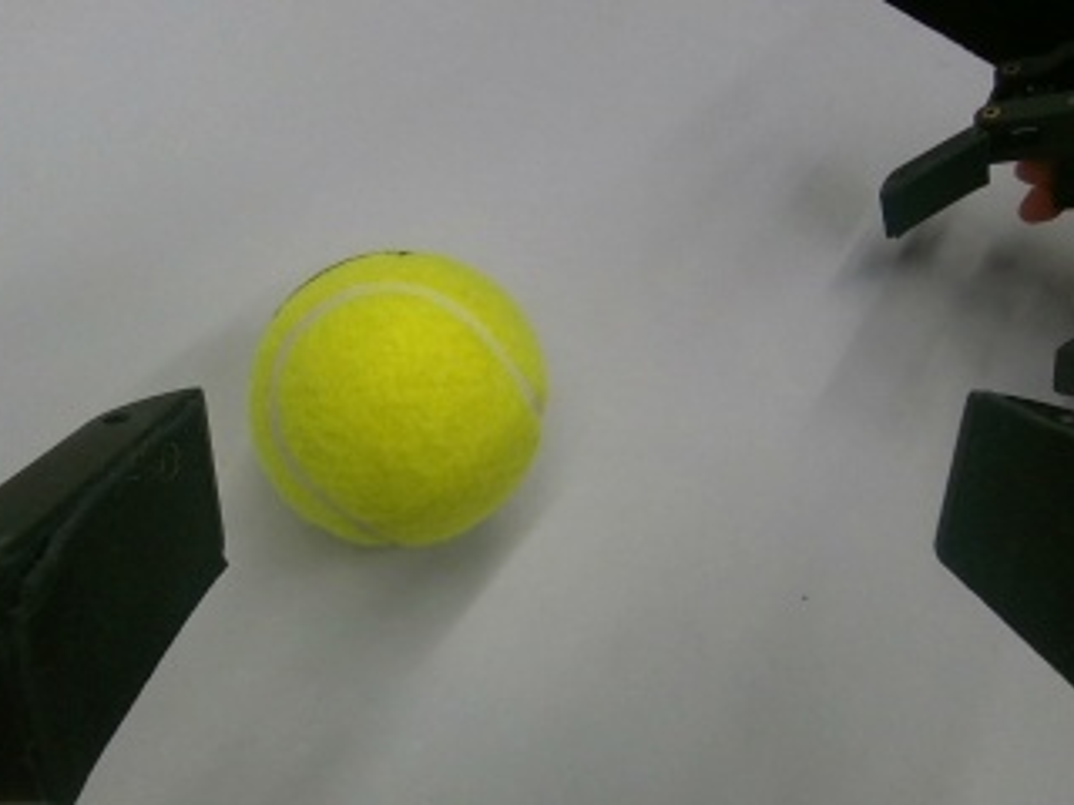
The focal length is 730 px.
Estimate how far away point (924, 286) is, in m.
0.290
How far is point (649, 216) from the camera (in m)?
0.272
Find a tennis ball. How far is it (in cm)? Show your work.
Position in the image: (397, 363)
Opposite edges: (250, 399), (545, 399)
Apparent span = 545 - 250 = 295 px
True span ≈ 6.1 cm
Distance = focal length · true span / apparent span = 730 · 6.1 / 295 = 15.1 cm
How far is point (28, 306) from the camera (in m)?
0.194
